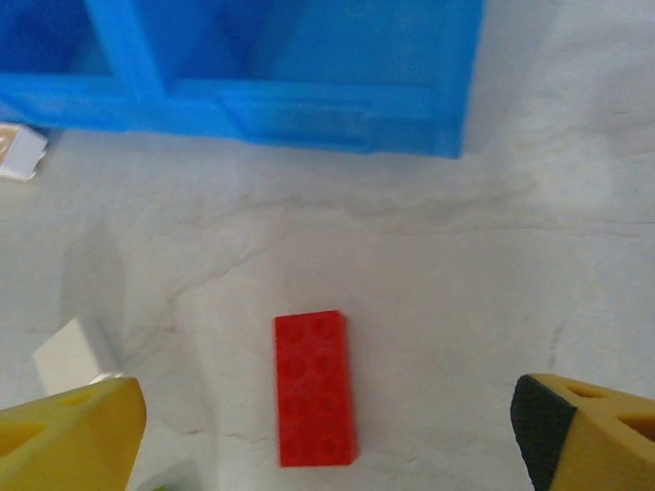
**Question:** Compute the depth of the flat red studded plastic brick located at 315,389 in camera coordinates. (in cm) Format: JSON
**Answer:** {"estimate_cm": 17.4}

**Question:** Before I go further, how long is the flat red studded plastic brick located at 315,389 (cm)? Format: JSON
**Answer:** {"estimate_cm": 6.4}

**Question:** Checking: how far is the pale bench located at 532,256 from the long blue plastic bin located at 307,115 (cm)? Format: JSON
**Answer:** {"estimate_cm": 12.2}

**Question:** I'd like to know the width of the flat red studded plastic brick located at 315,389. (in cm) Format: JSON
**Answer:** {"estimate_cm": 3.4}

